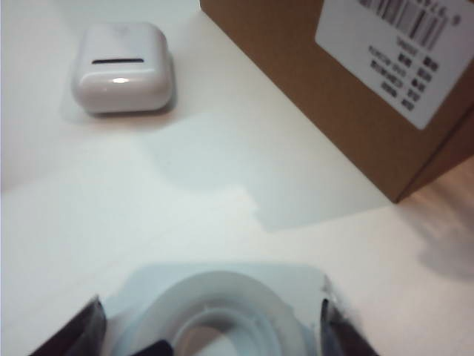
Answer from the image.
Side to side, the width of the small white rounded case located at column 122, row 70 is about 3.9 cm.
